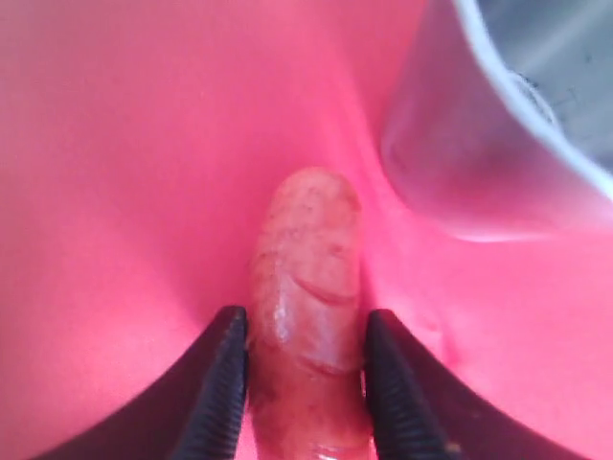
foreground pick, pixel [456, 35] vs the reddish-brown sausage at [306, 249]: Pixel [456, 35].
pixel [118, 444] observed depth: 63 millimeters.
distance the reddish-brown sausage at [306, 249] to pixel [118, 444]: 53 millimeters.
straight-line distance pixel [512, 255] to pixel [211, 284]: 84 millimeters.
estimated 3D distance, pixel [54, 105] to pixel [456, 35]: 114 millimeters.
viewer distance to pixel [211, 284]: 129 millimeters.
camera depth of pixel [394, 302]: 130 millimeters.
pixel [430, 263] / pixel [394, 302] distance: 15 millimeters.
